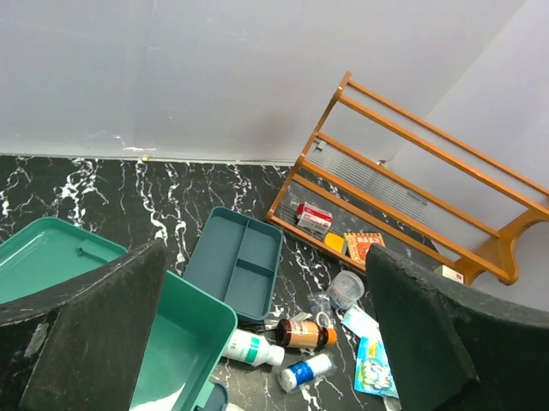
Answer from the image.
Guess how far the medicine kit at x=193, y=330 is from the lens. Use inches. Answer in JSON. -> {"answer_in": 20.1}
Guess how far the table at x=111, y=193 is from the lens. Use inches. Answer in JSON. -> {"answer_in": 25.3}
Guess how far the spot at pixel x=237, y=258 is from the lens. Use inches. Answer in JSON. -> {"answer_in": 24.5}
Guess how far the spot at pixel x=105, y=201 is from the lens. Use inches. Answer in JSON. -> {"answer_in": 24.7}
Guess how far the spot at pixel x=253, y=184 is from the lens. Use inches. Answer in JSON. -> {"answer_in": 31.7}
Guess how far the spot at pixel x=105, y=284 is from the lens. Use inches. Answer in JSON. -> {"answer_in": 3.8}
